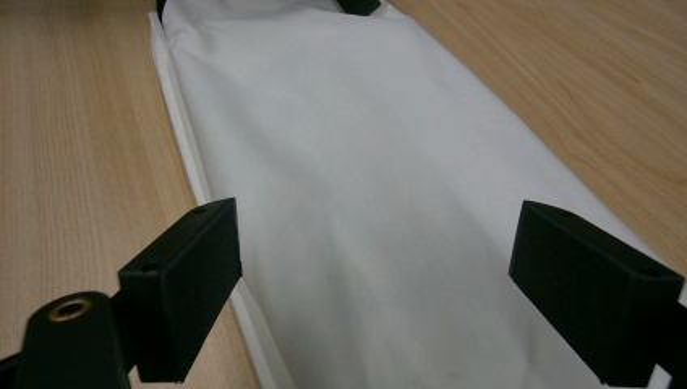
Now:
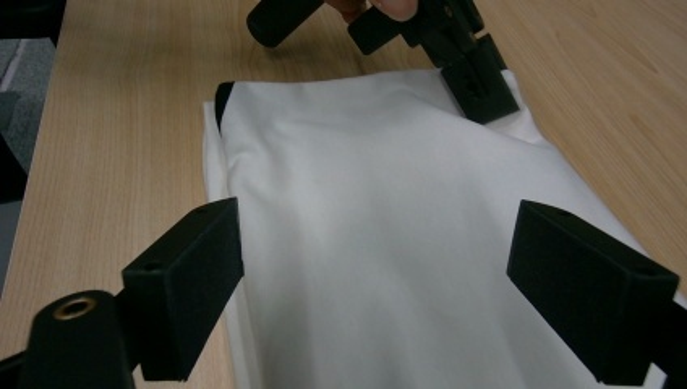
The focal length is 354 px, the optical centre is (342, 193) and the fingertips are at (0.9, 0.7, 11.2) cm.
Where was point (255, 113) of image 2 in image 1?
[189, 12]
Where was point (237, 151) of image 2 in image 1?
[175, 32]
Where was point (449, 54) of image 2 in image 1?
out of view
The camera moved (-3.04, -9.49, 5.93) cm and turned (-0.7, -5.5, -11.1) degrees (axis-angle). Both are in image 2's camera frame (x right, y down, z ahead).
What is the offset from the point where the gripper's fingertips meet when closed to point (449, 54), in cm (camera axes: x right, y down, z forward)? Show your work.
Match in image 1: out of view, so can't triangulate
Estimated depth ≈ 15.3 cm
Right of the camera = (x − centre x) × depth ÷ focal length = (449 − 342) × 15.3 ÷ 354 = 4.6 cm
Down from the camera = (y − centre y) × depth ÷ focal length = (54 − 193) × 15.3 ÷ 354 = -6.0 cm
From the fingertips = (right, down, depth) − fingertips = (4.6, -6.0, 15.3) − (0.9, 0.7, 11.2) = (3.7, -6.7, 4.1) cm
Between the fingers? no
